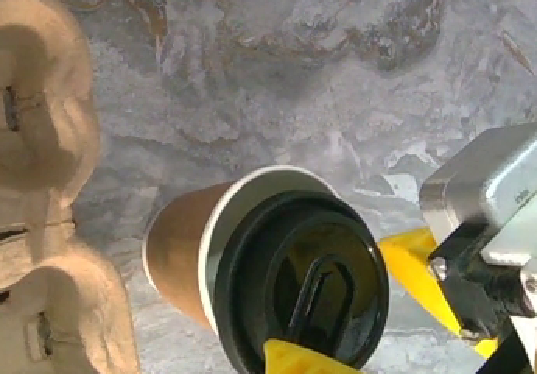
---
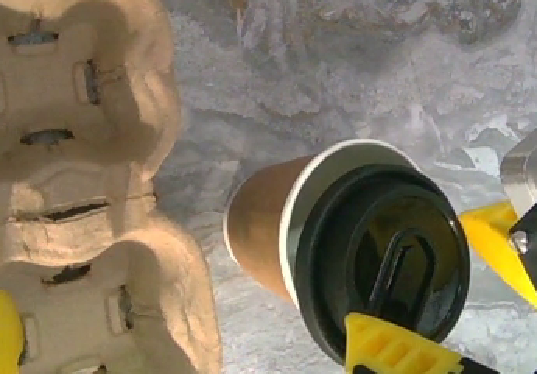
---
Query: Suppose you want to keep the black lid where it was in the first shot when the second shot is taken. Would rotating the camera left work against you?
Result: yes
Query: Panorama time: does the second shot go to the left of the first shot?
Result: yes
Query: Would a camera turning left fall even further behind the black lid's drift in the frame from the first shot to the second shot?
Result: yes
